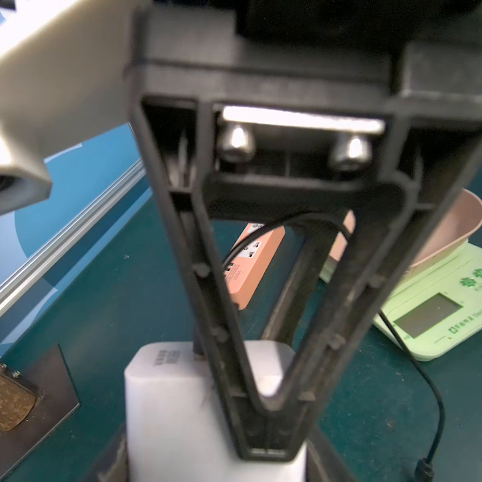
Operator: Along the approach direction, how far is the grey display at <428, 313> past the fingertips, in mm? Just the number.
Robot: 132
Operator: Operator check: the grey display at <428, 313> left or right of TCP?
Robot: right
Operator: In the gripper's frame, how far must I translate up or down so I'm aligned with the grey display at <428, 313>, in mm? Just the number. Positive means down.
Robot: 59
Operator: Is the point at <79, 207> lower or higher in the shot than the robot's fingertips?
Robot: higher
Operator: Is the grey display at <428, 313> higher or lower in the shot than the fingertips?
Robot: higher
